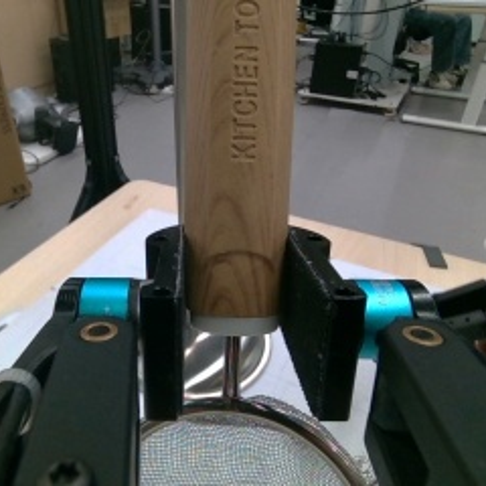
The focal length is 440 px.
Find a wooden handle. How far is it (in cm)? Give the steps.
Pixel: (239, 31)
Opposite edges: (183, 168), (288, 168)
Size in the image = 288 − 183 = 105 px
Physical size ≈ 2.1 cm
Depth = focal length × physical size ÷ size in the image = 440 × 2.1 ÷ 105 = 8.8 cm
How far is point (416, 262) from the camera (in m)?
0.540
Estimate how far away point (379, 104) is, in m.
2.921
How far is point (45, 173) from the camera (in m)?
2.170
